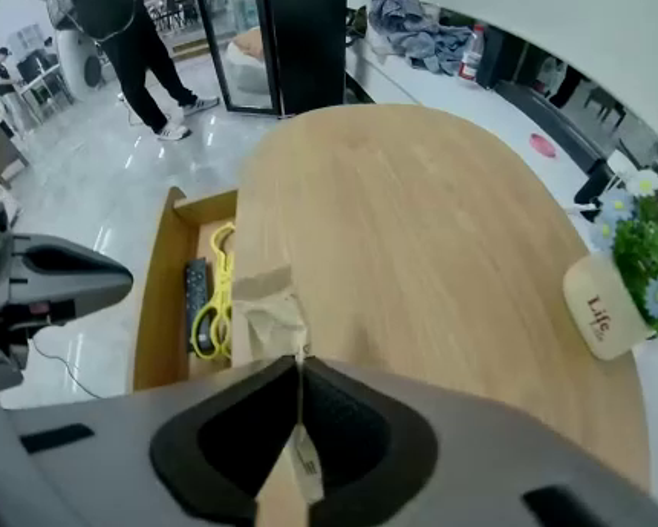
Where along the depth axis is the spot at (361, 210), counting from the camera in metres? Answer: 0.270
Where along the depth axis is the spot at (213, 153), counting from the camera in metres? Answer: 1.019
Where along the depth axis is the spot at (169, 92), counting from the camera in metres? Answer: 1.082
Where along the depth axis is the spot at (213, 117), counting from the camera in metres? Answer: 1.216
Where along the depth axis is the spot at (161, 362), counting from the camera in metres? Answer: 0.250
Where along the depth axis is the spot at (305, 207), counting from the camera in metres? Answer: 0.271
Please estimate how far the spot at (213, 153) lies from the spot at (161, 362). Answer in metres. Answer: 1.108
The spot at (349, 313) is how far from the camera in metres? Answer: 0.212
